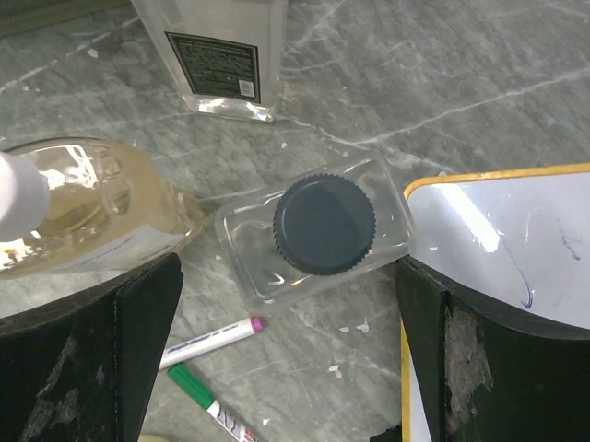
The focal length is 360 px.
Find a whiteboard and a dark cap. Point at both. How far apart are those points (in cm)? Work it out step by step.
Whiteboard: at (507, 234), depth ≈ 24.7 cm
Dark cap: at (324, 215), depth ≈ 12.3 cm
Gap in the image plane ≈ 13.4 cm
Depth gap = 24.7 - 12.3 = 12.4 cm
Distance = √(gap in the image plane² + depth gap²) = √(13.4² + 12.4²) = 18.3 cm
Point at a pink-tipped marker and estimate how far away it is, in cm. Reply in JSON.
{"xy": [207, 343], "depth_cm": 27.6}
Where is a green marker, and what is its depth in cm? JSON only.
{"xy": [179, 373], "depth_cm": 27.1}
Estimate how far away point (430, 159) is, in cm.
31.9
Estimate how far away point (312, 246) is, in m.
0.121
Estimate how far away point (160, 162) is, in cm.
29.7
